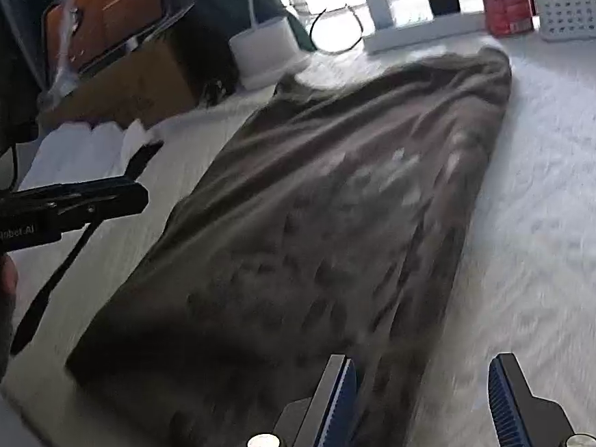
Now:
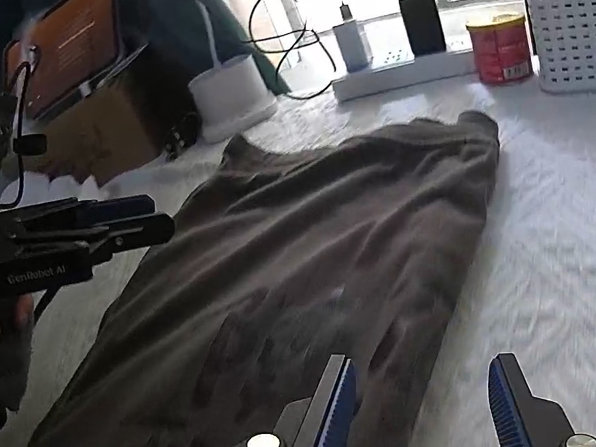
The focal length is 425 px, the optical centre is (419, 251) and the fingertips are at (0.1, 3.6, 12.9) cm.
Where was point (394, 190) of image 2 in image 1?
[433, 96]
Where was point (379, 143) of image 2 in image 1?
[416, 69]
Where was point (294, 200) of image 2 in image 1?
[346, 111]
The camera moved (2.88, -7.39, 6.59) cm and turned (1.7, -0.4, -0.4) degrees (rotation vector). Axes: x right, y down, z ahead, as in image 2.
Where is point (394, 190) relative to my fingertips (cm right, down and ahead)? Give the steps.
Match in image 1: (433, 96)
Lens distortion: too large to triangulate
Depth ≈ 26.7 cm
Right of the camera = (x − centre x) × depth ÷ focal length = (394 − 419) × 26.7 ÷ 425 = -1.6 cm
Down from the camera = (y − centre y) × depth ÷ focal length = (190 − 251) × 26.7 ÷ 425 = -3.8 cm
Offset = (right, down, depth) − fingertips = (-1.6, -3.8, 26.7) − (0.1, 3.6, 12.9) = (-1.7, -7.4, 13.8) cm
If I closed now, would that point be between the fingertips? no
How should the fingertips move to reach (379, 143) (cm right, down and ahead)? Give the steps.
Match in image 1: (416, 69)
Lens distortion: too large to triangulate
Depth ≈ 29.2 cm
Right of the camera ≈ -2.8 cm
Down from the camera ≈ -7.6 cm
Offset = (right, down, depth) − fingertips = (-2.8, -7.6, 29.2) − (0.1, 3.6, 12.9) = (-2.9, -11.2, 16.3) cm
If I closed now, would that point be between the fingertips? no
